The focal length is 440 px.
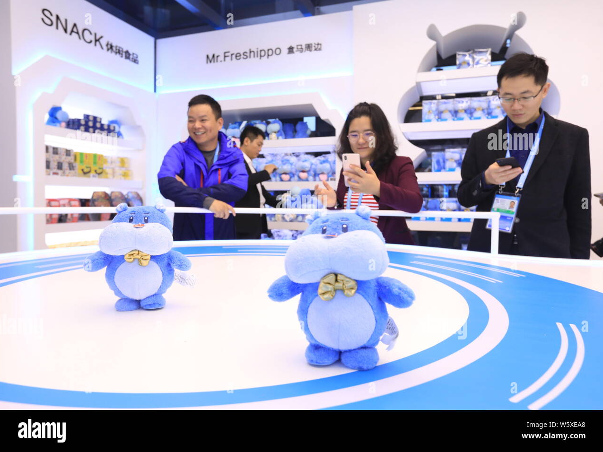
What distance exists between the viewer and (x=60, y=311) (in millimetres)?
922

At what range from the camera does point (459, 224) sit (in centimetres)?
415

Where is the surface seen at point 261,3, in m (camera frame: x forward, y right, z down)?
(5.41, -0.49, -2.72)

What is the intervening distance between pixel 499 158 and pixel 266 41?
12.4 ft

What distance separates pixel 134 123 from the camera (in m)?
5.44

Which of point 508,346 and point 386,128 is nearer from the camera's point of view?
point 508,346

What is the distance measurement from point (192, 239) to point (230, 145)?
591mm

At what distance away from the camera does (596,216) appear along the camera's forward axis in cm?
387

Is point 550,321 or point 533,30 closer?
point 550,321

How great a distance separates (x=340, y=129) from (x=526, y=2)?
2.00 metres

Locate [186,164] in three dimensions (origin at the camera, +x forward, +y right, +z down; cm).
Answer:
(248, -65, -35)

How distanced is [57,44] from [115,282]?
4559 millimetres

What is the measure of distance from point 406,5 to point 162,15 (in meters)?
3.20

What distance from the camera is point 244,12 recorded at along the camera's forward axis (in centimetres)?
557

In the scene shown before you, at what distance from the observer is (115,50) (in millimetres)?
5169

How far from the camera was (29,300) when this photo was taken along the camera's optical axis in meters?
1.00

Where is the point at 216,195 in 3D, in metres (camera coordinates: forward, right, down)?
(2.44, -0.47, -0.17)

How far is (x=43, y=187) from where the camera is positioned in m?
4.34

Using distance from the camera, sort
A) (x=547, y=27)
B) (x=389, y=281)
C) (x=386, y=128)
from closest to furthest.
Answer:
1. (x=389, y=281)
2. (x=386, y=128)
3. (x=547, y=27)

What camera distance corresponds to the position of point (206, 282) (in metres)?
1.24

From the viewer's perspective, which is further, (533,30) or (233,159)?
(533,30)

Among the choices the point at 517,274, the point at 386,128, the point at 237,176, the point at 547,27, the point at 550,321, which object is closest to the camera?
the point at 550,321

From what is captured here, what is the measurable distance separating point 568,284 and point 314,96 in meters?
3.83
